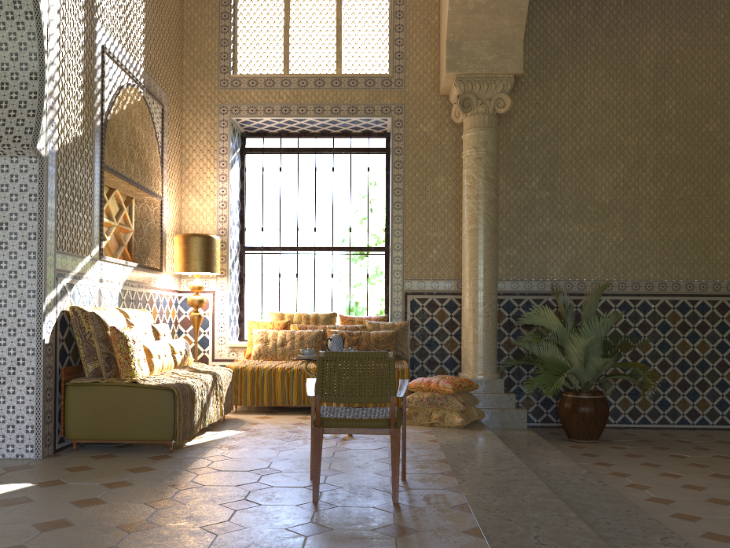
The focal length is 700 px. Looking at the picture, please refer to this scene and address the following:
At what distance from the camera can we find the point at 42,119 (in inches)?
281

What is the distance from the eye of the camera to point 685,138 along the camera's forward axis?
1211cm

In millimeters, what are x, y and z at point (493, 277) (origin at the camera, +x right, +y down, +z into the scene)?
(2062, 67, 11170)

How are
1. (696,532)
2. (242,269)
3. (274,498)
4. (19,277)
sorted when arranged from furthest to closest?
1. (242,269)
2. (19,277)
3. (696,532)
4. (274,498)

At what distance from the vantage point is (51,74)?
7.41 meters

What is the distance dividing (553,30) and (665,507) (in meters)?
8.51

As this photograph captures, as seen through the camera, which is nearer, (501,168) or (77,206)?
(77,206)

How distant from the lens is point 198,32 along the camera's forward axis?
12.4 metres

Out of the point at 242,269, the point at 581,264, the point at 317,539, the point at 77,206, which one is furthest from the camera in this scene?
the point at 242,269

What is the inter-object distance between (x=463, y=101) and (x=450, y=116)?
0.99 metres

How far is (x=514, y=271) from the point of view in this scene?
39.5 feet

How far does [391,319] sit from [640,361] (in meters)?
4.31

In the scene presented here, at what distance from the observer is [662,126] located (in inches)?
478

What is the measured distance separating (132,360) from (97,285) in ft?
4.65

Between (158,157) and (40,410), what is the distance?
5.08 meters

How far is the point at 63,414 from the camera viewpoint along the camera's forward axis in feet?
24.3

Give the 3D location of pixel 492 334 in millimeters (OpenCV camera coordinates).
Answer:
(2032, 969, 11094)

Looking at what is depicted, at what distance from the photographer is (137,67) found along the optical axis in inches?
397

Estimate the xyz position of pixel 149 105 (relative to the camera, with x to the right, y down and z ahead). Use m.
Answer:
(-3.24, -2.52, 10.59)

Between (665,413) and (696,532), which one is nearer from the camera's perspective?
(696,532)

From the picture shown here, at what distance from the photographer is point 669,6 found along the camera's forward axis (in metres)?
12.3

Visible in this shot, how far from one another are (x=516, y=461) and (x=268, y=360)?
17.0ft

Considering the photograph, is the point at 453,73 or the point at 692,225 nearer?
the point at 453,73
